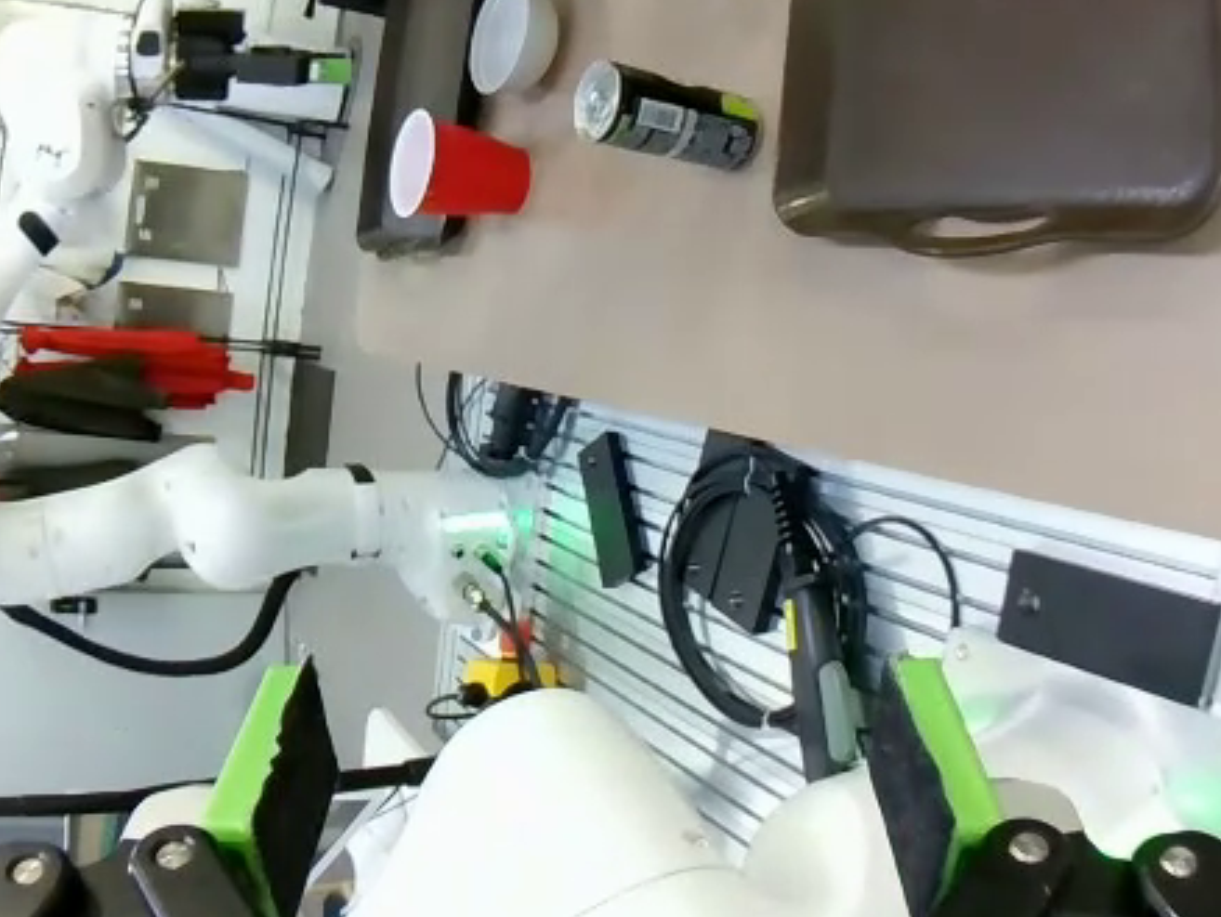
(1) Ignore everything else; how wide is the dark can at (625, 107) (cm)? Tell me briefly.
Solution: A gripper closing on the dark can at (625, 107) needs an opening of about 4.6 cm.
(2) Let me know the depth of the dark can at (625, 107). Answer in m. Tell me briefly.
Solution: The camera sees the dark can at (625, 107) at a depth of 0.587 m.
